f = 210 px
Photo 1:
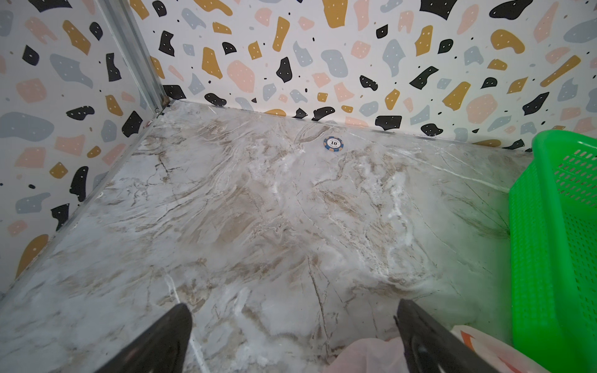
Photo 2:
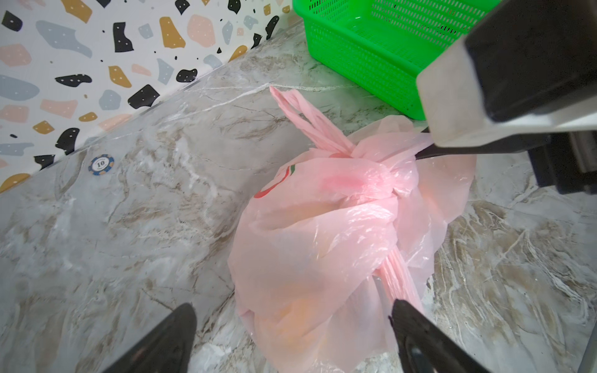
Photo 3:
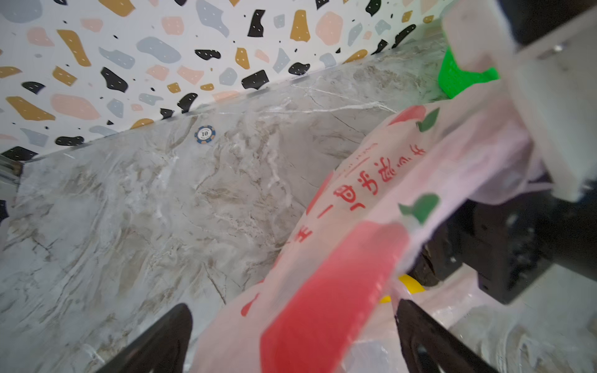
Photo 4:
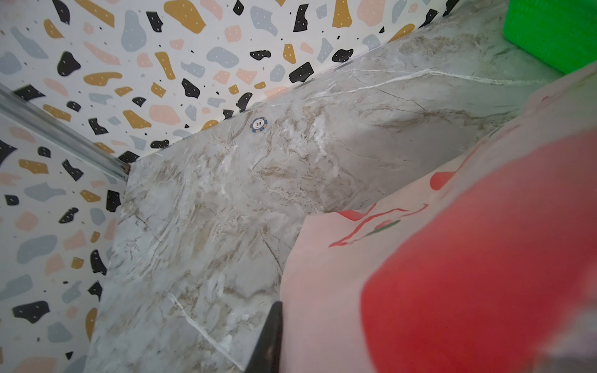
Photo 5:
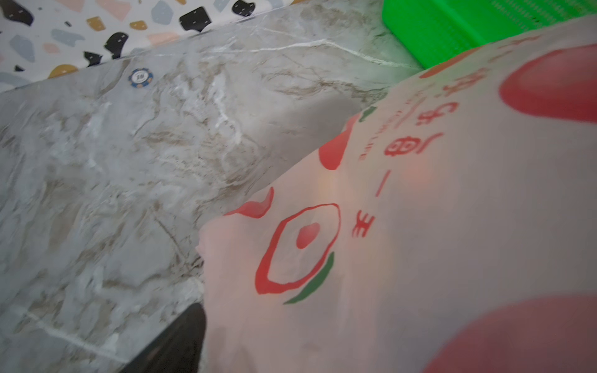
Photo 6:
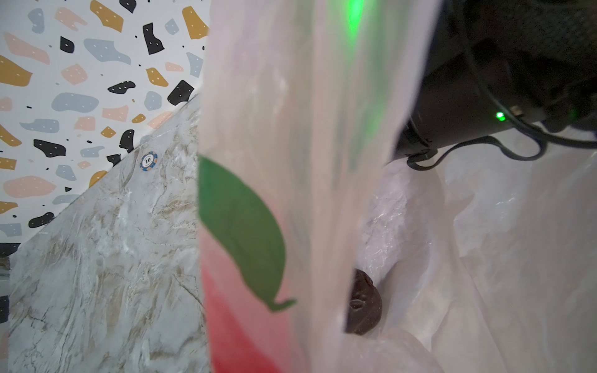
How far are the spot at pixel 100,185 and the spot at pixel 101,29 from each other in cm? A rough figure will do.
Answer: about 27 centimetres
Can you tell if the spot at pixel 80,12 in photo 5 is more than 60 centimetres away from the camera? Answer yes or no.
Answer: no
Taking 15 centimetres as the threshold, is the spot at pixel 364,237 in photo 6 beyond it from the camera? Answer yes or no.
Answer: yes
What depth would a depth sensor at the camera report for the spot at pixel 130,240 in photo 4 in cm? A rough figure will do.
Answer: about 42 centimetres
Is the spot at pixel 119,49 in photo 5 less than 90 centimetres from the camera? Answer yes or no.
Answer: yes
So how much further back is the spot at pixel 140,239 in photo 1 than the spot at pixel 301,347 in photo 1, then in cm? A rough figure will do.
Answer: about 5 centimetres
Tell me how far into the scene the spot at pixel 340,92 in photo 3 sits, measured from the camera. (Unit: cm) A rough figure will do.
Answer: about 42 centimetres
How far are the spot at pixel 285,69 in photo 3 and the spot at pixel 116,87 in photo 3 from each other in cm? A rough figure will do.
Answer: about 32 centimetres
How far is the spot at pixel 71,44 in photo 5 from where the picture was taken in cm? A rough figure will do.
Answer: about 36 centimetres
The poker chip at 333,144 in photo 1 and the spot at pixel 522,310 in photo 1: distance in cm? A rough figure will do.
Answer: about 34 centimetres
